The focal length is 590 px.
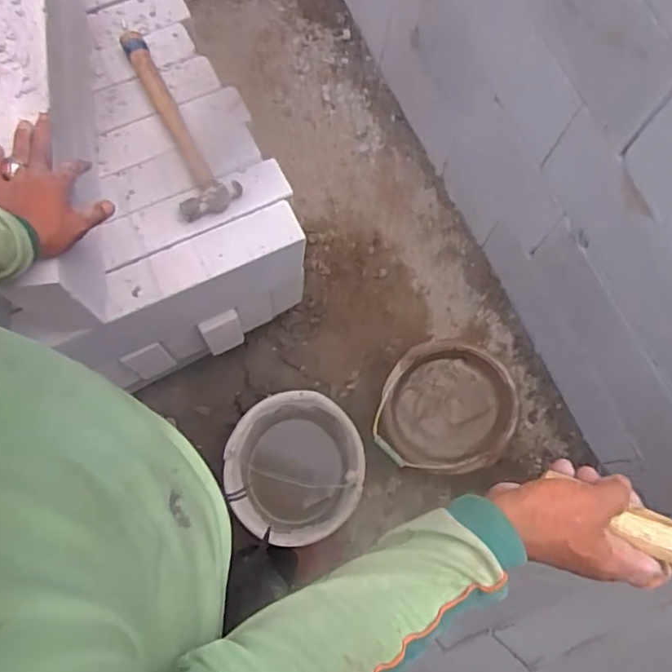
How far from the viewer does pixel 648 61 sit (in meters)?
0.779

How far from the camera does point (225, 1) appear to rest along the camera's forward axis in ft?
5.415

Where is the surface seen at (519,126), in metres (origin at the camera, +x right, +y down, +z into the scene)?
(0.356, -0.407, 1.141)

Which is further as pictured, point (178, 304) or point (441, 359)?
point (441, 359)

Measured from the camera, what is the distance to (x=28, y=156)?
0.679 m

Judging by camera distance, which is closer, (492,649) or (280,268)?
(492,649)

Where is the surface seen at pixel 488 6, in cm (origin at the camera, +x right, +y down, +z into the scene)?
(27.9, -60.5, 108.0)

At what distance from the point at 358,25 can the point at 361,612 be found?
1.561 meters

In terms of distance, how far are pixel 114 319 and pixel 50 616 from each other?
27.04 inches

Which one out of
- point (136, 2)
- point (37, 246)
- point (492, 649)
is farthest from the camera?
point (136, 2)

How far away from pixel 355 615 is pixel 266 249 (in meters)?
0.615

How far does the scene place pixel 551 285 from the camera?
1.245 meters

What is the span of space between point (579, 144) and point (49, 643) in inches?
40.59

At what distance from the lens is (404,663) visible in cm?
39.8

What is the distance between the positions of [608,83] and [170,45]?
0.693 metres

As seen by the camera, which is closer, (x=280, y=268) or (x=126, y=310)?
(x=126, y=310)

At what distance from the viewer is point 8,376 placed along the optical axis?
12.65 inches

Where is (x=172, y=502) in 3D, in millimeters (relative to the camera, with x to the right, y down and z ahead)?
(-127, 129, 455)

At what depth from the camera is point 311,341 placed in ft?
4.742

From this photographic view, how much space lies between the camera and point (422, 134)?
153.4cm

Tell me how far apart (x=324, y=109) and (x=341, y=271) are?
462mm

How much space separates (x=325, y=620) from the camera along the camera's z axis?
405 millimetres

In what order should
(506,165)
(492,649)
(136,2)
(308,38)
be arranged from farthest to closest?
(308,38), (506,165), (136,2), (492,649)
